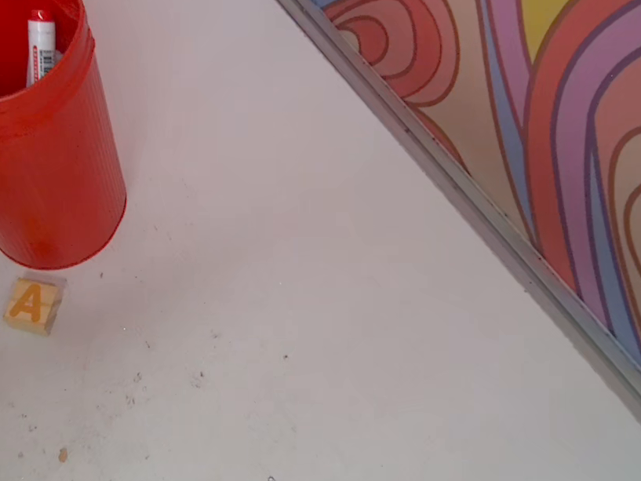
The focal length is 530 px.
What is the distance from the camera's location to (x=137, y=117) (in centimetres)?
42.2

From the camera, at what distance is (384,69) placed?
1.765ft

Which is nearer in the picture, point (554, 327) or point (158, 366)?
point (158, 366)

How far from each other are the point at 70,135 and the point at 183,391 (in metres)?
0.163

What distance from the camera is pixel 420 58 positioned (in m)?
0.498

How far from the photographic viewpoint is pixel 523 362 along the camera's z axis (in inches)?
15.04

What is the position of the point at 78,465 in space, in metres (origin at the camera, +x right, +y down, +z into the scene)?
(-0.147, 0.128, 0.288)

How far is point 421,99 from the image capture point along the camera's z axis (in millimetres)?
516

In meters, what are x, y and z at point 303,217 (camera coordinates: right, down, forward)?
(-0.018, -0.015, 0.404)

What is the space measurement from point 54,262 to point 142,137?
0.125 m

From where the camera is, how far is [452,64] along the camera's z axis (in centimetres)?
47.4

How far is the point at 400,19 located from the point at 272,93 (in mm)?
127

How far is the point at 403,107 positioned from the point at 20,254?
1.183 feet

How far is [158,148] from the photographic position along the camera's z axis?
1.347 ft

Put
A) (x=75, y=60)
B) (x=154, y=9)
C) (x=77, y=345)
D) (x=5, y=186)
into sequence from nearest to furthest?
1. (x=75, y=60)
2. (x=5, y=186)
3. (x=77, y=345)
4. (x=154, y=9)

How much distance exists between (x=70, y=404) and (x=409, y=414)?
0.702ft

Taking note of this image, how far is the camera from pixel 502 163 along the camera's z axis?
18.72 inches

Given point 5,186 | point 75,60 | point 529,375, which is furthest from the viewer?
point 529,375

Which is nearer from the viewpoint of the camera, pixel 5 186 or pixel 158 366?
pixel 5 186

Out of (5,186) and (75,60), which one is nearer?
(75,60)

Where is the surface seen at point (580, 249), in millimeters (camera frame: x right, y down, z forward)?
(176, 8, 450)

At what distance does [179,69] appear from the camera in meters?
0.452

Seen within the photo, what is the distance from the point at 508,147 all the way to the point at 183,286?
270 mm
